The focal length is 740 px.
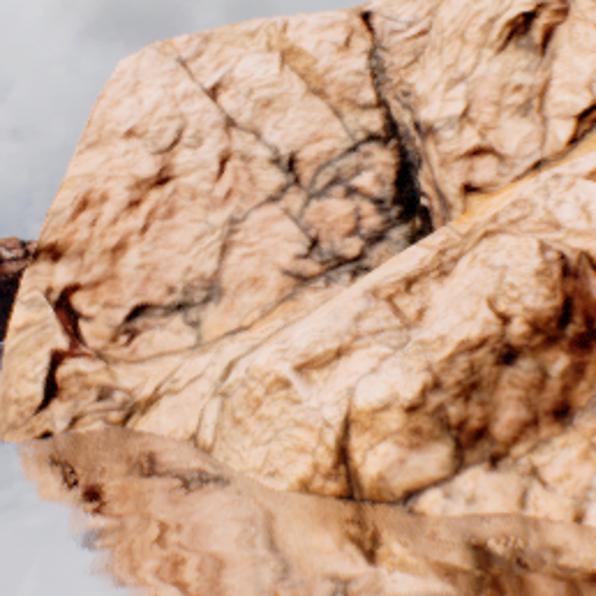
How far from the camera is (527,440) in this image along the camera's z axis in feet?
89.5

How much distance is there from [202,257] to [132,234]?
5661 millimetres

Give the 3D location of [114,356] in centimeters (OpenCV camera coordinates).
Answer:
(-1236, 384, 4883)

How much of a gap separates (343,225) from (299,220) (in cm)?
310

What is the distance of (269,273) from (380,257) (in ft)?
23.8

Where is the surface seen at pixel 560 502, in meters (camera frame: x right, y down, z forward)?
(7.65, 5.97, 25.59)

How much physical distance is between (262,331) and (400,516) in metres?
19.8

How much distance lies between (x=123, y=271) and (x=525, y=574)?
36384 millimetres

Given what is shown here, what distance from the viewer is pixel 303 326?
34.7m

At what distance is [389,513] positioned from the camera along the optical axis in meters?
26.4

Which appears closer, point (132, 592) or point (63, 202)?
point (132, 592)

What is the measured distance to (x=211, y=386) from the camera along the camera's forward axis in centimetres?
3859

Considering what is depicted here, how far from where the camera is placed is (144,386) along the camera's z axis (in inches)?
1710

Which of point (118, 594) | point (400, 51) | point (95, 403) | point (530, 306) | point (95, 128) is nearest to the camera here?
point (118, 594)

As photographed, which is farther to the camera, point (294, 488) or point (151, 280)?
point (151, 280)

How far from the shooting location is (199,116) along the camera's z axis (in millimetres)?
56195

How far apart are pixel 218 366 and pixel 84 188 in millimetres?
21989

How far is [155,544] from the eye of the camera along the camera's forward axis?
25141 mm

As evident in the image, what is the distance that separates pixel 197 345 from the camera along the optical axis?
1980 inches

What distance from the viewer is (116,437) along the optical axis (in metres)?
39.3

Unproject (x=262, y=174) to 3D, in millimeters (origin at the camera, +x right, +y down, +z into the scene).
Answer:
(-2794, -9150, 53860)

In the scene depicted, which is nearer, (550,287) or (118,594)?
(118,594)

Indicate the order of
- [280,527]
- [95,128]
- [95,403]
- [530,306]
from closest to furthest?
[280,527] → [530,306] → [95,403] → [95,128]
